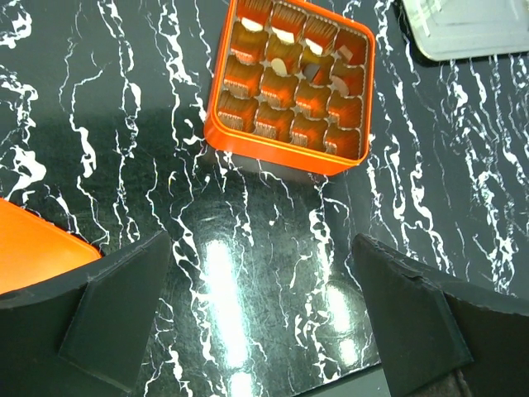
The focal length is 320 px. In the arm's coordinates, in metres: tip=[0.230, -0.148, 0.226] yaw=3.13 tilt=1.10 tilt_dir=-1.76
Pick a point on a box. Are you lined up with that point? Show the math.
Box: pixel (289, 83)
Going straight down, the gripper lands at: (198, 256)
Error right in the picture ~ 0.092 m
Error up in the picture ~ 0.205 m
Picture right, in the arm's axes = (cos(yaw), sin(yaw)) = (cos(3.13), sin(3.13)) = (-1.000, 0.012)
Picture up, in the arm's axes = (-sin(yaw), cos(yaw)) = (-0.012, -1.000)
Move = error right * picture right + error up * picture up = 0.092 * (-1.000, 0.012) + 0.205 * (-0.012, -1.000) = (-0.094, -0.204) m
Target = tip + move = (0.230, -0.148) + (-0.094, -0.204) = (0.136, -0.352) m
Distance to move = sqrt((-0.094)**2 + (-0.204)**2) = 0.225 m
Lined up (within 0.02 m)? 0.225 >= 0.02, so no
